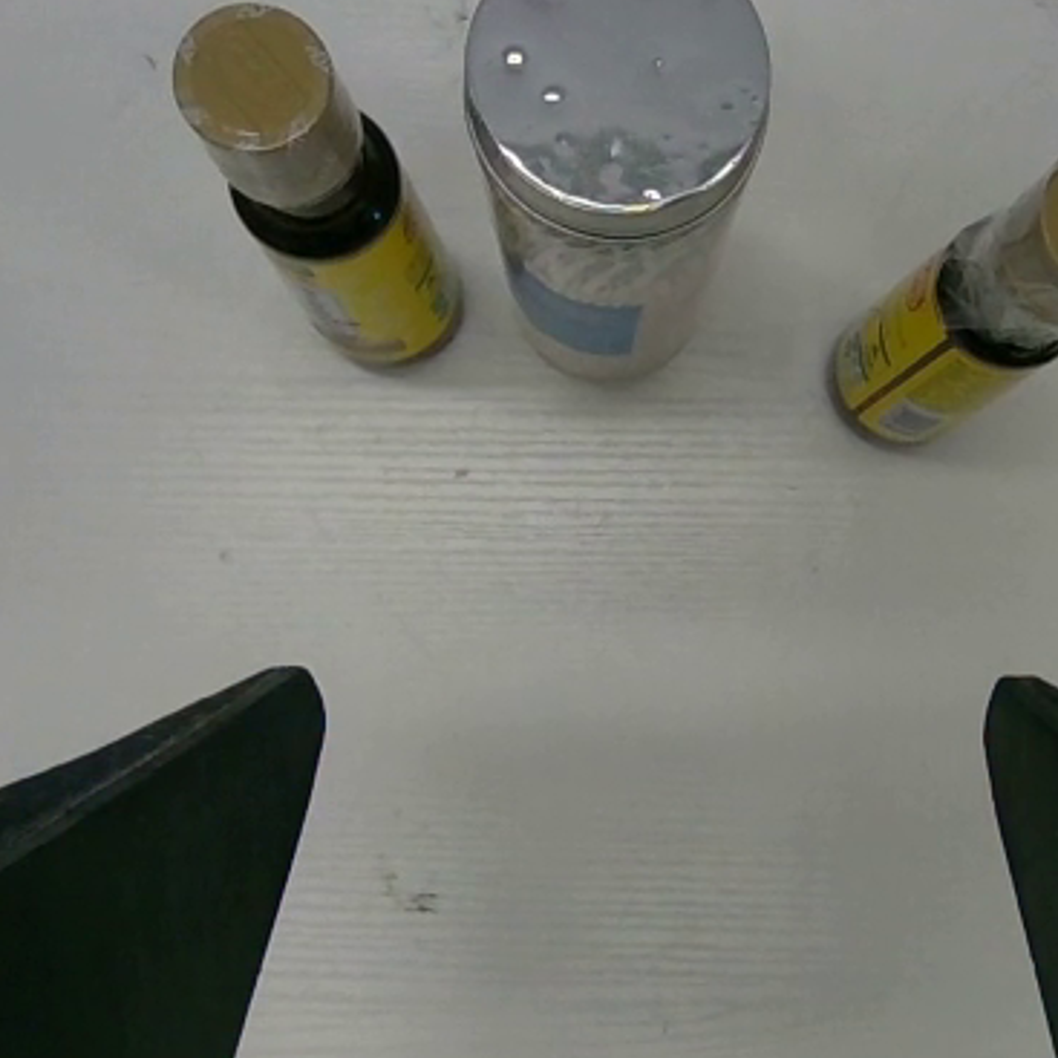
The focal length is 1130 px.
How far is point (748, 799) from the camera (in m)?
0.35
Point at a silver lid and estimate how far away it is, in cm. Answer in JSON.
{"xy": [612, 56], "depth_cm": 20.4}
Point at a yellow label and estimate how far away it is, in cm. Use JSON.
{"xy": [909, 381], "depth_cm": 29.3}
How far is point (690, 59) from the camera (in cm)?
20.5
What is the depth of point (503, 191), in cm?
21.5
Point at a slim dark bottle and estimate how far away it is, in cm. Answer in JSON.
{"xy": [324, 194], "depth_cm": 22.0}
